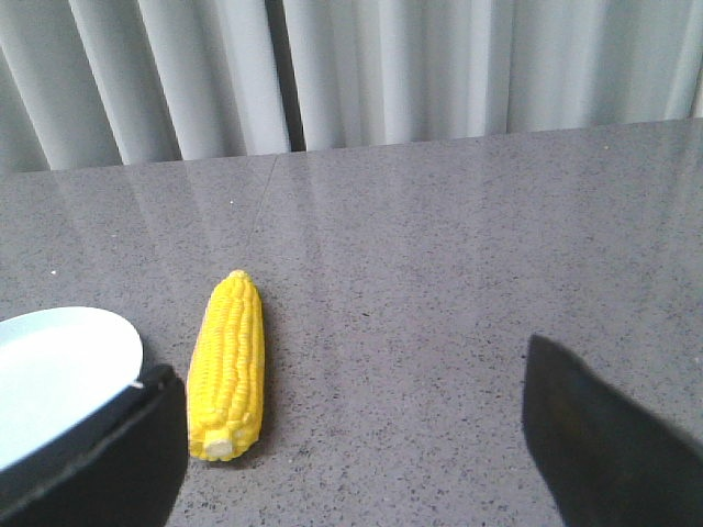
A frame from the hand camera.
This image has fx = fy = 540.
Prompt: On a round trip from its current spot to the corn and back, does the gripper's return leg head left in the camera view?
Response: No.

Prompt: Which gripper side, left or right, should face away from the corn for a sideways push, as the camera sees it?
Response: Right.

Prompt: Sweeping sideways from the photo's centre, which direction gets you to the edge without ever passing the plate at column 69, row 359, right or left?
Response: Right.

